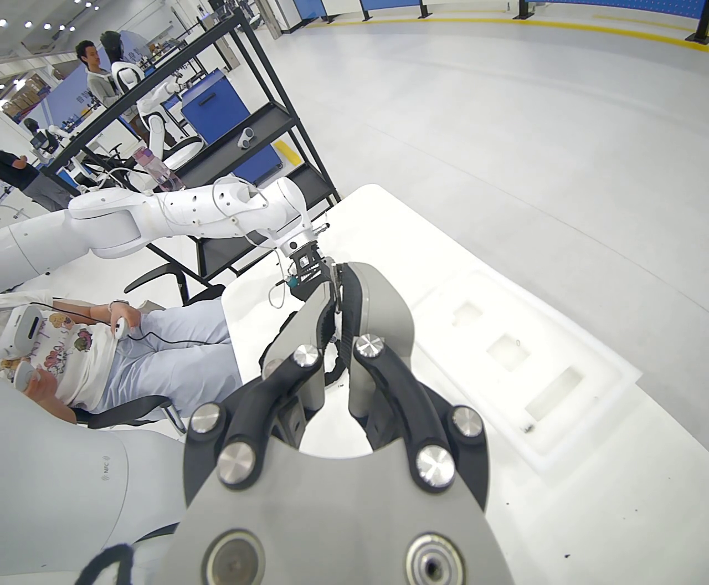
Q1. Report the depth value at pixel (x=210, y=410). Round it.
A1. 7cm.

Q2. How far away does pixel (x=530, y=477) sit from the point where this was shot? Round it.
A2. 36cm.

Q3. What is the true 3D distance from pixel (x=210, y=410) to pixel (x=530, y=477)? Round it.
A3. 48cm.

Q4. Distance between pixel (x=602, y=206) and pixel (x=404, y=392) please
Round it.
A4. 157cm.

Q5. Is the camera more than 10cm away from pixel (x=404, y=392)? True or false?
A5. False.

